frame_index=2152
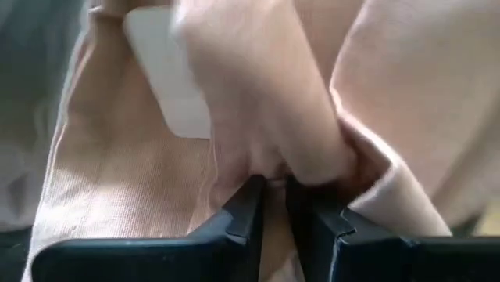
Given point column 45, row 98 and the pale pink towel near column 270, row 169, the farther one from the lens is point column 45, row 98.
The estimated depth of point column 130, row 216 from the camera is 0.11 m.
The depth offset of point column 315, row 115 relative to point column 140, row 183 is -0.04 m.
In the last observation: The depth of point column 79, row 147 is 0.12 m.
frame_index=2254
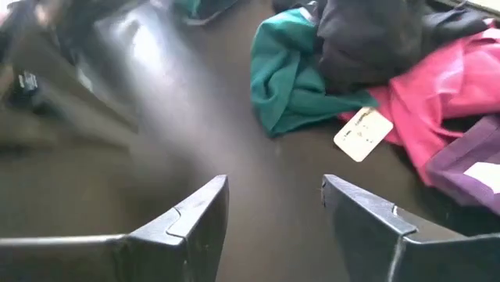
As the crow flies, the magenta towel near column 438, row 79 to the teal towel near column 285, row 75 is 0.14 m.
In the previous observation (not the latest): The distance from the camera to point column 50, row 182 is 0.11 m.
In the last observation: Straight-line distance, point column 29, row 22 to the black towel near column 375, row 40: 0.25 m.
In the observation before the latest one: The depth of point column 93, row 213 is 0.11 m.
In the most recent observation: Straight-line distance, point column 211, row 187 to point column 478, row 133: 0.25 m.
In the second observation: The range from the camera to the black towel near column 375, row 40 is 0.23 m.
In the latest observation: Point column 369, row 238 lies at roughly 0.07 m from the camera.
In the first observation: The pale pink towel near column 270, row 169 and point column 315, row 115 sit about 0.03 m from each other.
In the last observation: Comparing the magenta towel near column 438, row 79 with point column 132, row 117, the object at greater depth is point column 132, row 117.
